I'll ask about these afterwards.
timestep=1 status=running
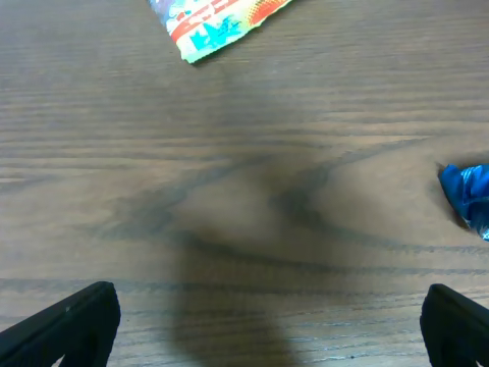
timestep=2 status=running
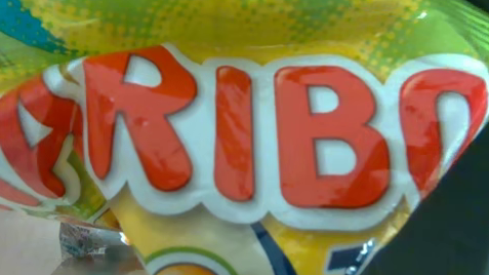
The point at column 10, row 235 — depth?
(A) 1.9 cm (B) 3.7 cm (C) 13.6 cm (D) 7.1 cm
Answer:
C
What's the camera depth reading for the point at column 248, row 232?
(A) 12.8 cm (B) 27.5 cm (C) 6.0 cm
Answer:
C
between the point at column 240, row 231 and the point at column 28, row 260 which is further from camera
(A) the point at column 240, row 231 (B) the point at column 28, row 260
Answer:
B
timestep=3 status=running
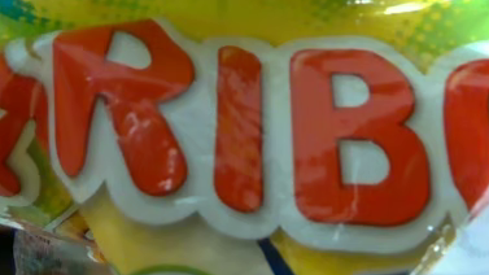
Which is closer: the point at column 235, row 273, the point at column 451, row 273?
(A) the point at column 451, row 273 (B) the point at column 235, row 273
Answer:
B
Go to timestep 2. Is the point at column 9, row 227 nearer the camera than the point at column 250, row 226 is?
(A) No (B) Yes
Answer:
A
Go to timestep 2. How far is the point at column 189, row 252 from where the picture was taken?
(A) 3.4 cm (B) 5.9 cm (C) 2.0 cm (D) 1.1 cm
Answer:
B
